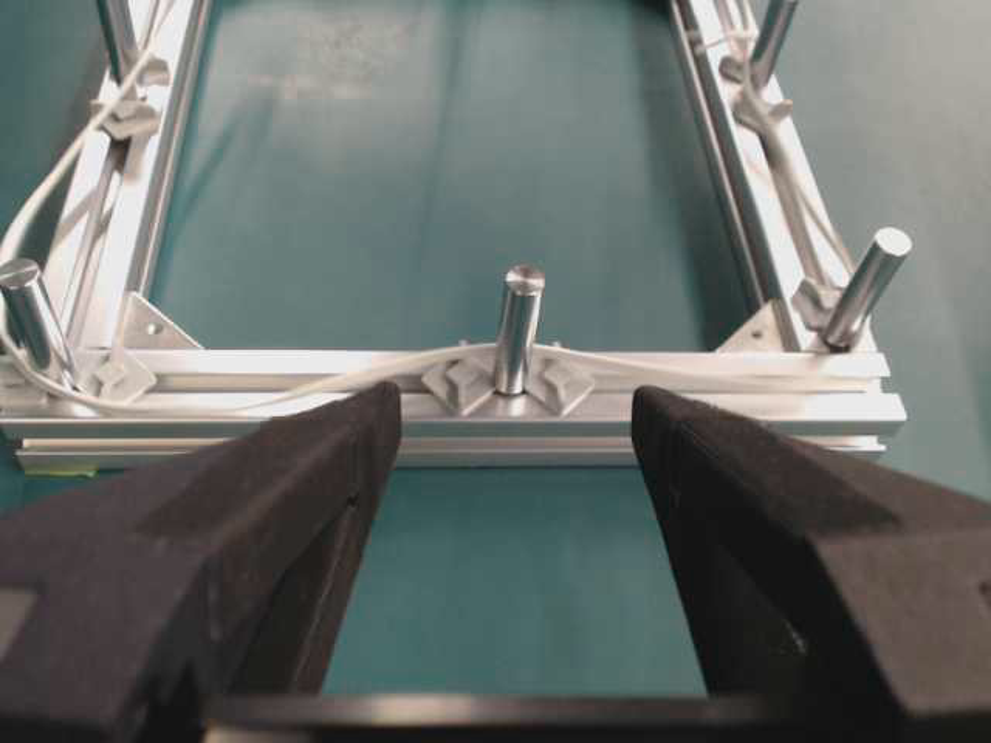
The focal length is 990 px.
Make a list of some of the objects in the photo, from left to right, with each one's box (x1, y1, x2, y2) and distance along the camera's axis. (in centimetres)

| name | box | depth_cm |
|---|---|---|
| metal cylindrical peg | [0, 259, 76, 387] | 29.9 |
| aluminum frame | [0, 0, 906, 472] | 36.5 |
| metal cylindrical peg | [494, 265, 545, 395] | 29.7 |
| white cable | [534, 344, 864, 393] | 34.9 |
| white cable | [726, 29, 855, 272] | 47.8 |
| metal cylindrical peg | [751, 0, 799, 90] | 43.7 |
| metal cylindrical peg | [822, 228, 912, 348] | 32.0 |

